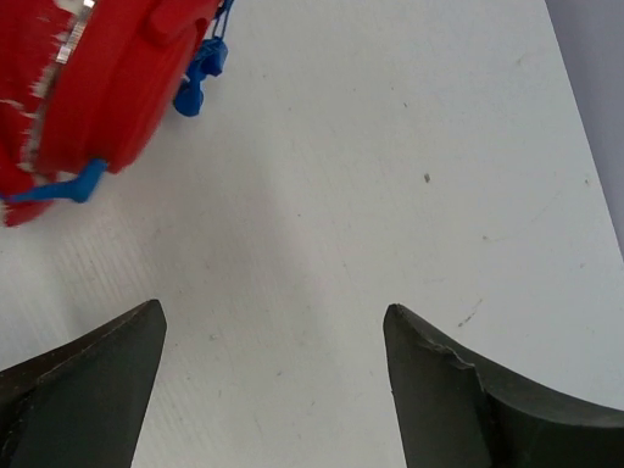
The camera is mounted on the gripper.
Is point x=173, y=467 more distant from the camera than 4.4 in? yep
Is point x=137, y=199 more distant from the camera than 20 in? nope
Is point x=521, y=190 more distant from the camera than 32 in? nope
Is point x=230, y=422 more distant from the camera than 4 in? yep
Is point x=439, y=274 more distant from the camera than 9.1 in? yep
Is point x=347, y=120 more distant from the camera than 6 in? yep
